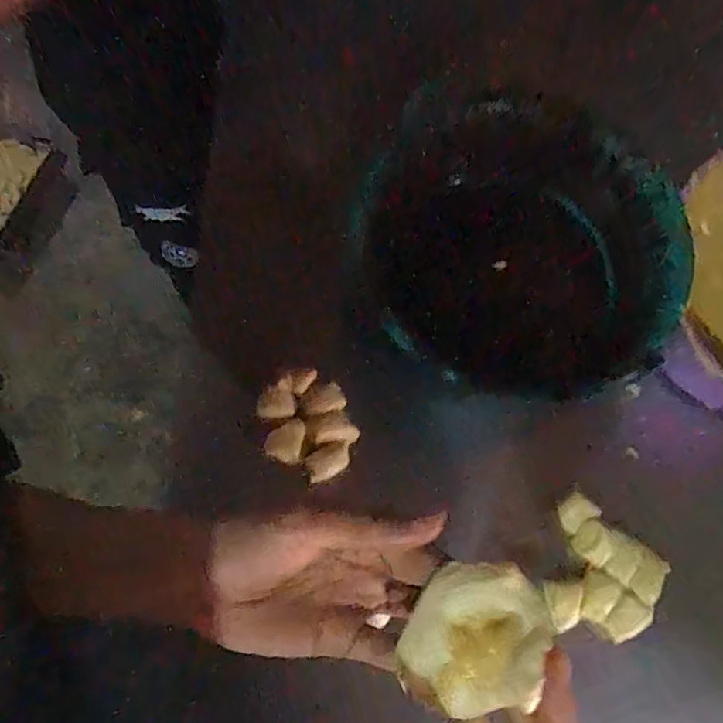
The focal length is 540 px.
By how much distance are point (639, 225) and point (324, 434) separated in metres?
0.33

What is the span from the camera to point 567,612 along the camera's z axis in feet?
1.64

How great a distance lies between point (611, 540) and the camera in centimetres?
52.7

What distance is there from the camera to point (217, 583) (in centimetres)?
24.6

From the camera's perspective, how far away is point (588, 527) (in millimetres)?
531

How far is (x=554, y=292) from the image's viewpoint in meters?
0.54

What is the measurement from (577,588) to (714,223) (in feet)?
1.33

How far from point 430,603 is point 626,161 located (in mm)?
383

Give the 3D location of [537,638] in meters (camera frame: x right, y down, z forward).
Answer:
(0.067, 0.106, 0.203)

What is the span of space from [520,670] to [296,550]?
0.10m

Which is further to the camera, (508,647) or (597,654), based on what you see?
(597,654)

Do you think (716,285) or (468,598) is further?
(716,285)

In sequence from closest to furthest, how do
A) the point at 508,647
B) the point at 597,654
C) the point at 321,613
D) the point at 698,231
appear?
1. the point at 508,647
2. the point at 321,613
3. the point at 698,231
4. the point at 597,654

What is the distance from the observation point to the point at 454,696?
0.21m

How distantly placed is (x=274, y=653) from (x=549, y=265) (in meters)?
0.41

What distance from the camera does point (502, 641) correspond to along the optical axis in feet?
0.68

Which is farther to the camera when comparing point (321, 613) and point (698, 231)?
point (698, 231)

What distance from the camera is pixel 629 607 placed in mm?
505

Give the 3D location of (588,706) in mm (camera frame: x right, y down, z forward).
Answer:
(265, 407, 622)

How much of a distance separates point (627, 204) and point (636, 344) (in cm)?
15.2

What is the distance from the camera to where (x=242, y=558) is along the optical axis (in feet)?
0.80

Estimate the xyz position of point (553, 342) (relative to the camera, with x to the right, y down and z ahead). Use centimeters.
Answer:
(19.3, -1.6, 56.7)

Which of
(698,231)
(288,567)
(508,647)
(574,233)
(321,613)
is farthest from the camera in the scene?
(698,231)
